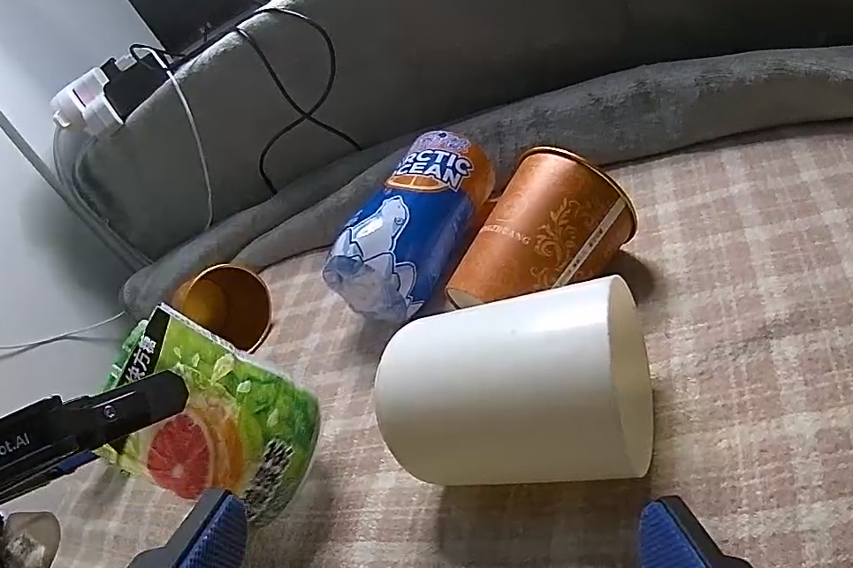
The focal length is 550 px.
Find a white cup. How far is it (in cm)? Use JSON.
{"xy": [525, 389], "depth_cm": 17.4}
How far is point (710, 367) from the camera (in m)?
0.213
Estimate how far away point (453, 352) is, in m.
0.193
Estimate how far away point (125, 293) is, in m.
0.547
